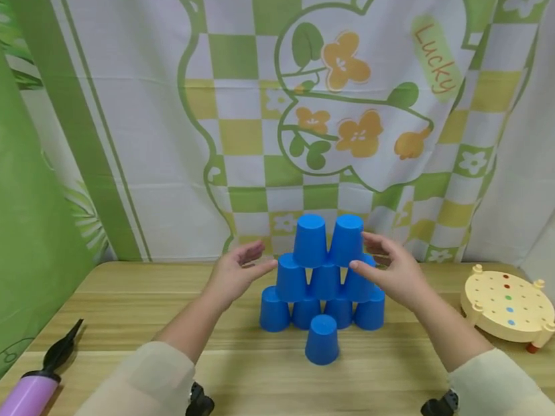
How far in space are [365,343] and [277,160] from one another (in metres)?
0.413

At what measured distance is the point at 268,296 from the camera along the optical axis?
0.594 metres

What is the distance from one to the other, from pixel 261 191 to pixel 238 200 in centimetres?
5.2

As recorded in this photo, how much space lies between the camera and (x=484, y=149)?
550 millimetres

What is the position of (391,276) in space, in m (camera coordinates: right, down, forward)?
(0.149, 0.100, 0.409)

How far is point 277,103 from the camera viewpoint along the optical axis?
564mm

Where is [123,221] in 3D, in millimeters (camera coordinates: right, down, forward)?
(-327, 32, 757)

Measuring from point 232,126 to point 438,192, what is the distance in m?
0.438

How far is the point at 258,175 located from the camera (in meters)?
0.639

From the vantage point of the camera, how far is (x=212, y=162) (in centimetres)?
63.0

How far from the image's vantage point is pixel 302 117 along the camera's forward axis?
1.855ft

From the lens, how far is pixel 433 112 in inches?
19.67

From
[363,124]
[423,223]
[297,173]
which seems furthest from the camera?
[423,223]

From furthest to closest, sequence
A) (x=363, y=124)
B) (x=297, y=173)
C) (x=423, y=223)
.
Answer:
(x=423, y=223)
(x=297, y=173)
(x=363, y=124)

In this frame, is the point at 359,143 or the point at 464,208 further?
the point at 464,208

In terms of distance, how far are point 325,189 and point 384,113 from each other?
0.665ft

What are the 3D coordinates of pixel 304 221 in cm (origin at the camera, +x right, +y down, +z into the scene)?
(4.3, 2.4, 51.5)

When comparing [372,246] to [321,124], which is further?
[321,124]

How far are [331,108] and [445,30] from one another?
209 millimetres

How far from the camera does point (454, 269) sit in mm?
773

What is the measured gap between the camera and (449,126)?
1.785 ft

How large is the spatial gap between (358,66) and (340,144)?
0.148m

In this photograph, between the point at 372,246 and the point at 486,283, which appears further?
the point at 486,283
